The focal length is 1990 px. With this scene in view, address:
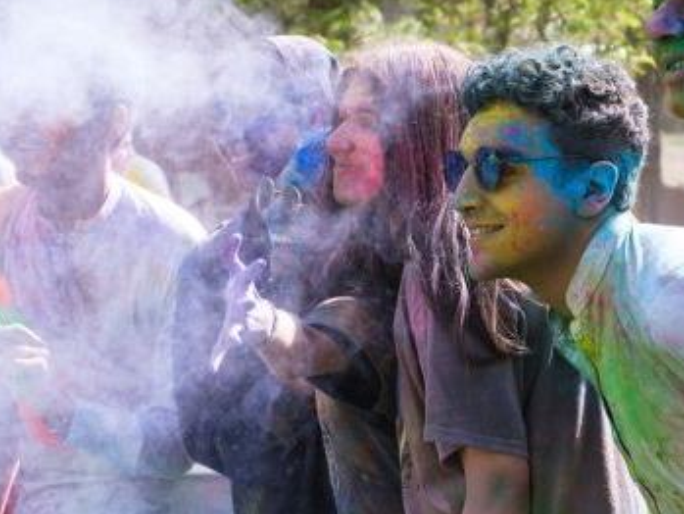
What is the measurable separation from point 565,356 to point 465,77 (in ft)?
1.60

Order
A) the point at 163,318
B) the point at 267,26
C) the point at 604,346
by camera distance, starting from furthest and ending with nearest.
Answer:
the point at 267,26 > the point at 163,318 > the point at 604,346

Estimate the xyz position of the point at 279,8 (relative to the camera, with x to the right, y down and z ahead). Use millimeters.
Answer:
(-299, -1184, 9557)

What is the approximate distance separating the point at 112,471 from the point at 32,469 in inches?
8.2

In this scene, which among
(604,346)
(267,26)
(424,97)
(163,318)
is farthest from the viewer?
(267,26)

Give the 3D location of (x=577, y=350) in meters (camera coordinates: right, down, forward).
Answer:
(0.36, 0.14, 3.08)

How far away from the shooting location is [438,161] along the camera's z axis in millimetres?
3500

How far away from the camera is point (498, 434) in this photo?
125 inches

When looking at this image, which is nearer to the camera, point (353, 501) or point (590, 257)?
point (590, 257)

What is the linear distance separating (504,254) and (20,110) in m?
1.75

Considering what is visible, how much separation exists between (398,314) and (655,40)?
3.12 ft

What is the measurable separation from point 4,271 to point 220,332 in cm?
87

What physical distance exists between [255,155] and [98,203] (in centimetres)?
46

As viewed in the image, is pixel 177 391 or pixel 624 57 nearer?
pixel 177 391

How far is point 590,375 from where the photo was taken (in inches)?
122

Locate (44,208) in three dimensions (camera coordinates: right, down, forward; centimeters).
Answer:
(-65, -10, 437)

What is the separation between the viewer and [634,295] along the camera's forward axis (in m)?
2.90

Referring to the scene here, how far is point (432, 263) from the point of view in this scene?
332cm

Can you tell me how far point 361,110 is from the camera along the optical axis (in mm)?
3539

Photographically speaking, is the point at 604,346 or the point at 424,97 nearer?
the point at 604,346

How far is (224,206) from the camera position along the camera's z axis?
5.15 meters

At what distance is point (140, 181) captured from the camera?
5.57 m

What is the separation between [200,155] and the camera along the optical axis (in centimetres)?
543
